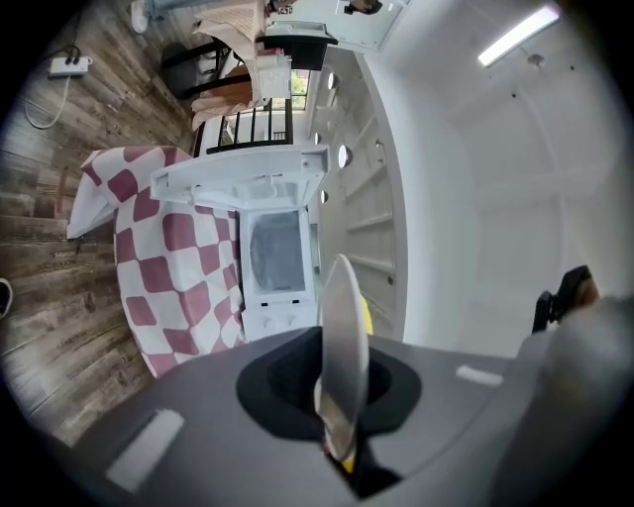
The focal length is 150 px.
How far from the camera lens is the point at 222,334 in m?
0.30

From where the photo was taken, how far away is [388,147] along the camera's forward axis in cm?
149.2

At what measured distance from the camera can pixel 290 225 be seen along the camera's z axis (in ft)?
1.67

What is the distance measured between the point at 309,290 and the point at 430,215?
1.81 meters

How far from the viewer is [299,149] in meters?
0.15

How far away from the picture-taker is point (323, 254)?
5727 millimetres

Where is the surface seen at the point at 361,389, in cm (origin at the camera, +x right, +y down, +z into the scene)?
(2.2, 7.2, 6.1)

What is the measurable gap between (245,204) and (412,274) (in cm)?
178.6

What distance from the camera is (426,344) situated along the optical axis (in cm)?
170.4

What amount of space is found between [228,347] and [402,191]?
1.88m

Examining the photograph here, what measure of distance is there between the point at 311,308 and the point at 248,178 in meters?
0.40

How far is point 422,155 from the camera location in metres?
1.46

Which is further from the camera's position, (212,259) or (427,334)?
(427,334)

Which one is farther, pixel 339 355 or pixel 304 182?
pixel 304 182

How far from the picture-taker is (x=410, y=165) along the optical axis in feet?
4.74

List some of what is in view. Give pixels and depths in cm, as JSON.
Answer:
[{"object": "microwave", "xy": [275, 253], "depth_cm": 49.6}, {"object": "plate", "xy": [344, 346], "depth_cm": 8.1}]

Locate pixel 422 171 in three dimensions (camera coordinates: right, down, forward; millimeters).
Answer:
(1257, -1000, 1472)

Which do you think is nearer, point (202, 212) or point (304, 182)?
point (304, 182)
